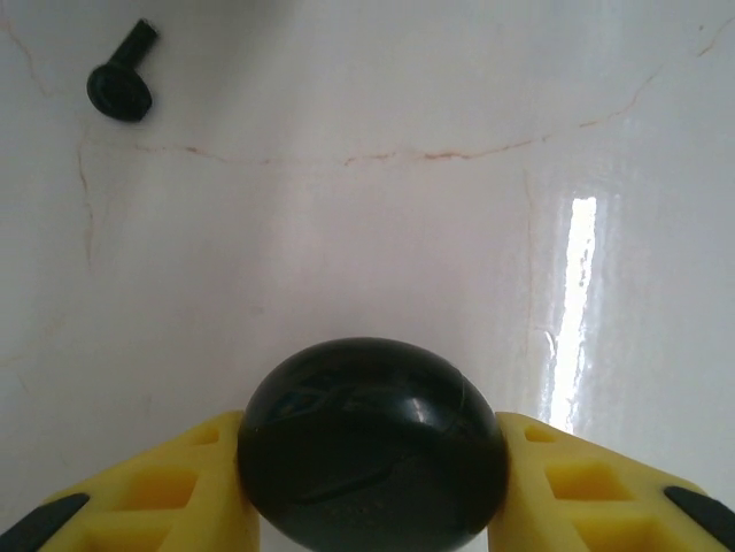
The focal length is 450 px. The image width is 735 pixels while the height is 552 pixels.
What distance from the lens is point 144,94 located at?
134mm

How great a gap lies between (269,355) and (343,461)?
0.063 meters

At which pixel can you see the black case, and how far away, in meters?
[368, 426], 0.069 meters

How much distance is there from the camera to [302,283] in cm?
13.1

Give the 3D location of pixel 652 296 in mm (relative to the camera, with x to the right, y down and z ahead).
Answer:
(81, 7, 128)

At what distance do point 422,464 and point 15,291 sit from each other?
0.132 meters

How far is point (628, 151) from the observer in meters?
0.133

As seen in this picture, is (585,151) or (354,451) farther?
(585,151)

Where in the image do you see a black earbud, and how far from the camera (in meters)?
(120, 85), 0.131 meters

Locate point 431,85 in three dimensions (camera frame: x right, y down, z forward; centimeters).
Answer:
(1.9, -5.7, 13.7)

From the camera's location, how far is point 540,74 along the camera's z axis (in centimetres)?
13.7

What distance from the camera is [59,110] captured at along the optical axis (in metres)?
0.140

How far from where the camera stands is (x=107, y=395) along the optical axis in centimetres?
12.9

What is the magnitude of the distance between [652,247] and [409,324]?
2.92 inches

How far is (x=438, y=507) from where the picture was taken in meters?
0.072

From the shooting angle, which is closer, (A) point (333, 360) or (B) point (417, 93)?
(A) point (333, 360)

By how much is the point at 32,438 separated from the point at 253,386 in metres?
0.065

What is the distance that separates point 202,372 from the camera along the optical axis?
0.129 meters
